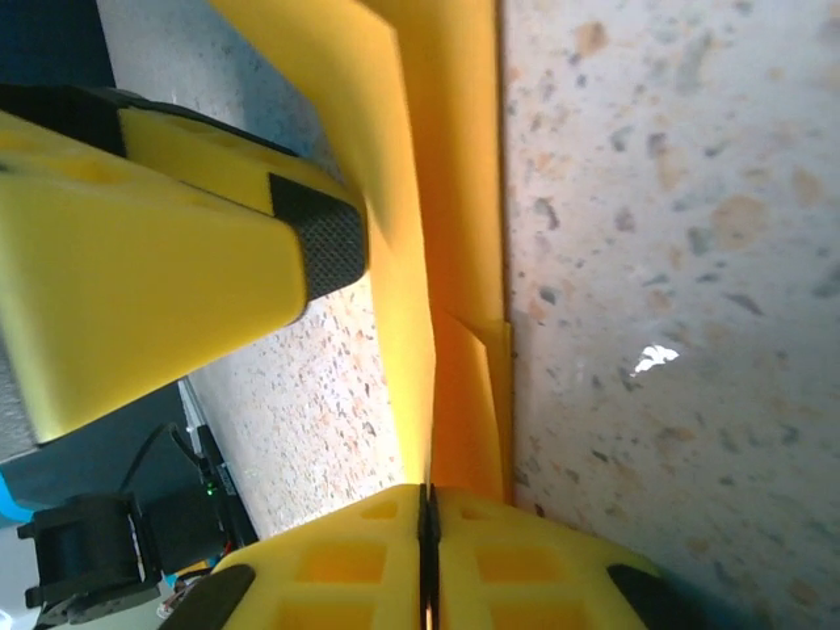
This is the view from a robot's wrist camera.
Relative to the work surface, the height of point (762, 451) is 0.0 centimeters.
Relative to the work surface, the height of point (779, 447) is 0.0 centimeters.
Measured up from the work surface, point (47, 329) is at 5.6 centimeters.
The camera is 4.8 centimeters above the work surface.
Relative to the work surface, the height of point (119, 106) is 3.8 centimeters.
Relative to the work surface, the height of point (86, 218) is 4.9 centimeters.
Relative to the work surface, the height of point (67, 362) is 5.5 centimeters.
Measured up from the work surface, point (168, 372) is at 4.4 centimeters.
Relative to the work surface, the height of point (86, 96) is 4.4 centimeters.
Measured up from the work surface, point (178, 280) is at 4.0 centimeters.
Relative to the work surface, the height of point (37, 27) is 5.3 centimeters.
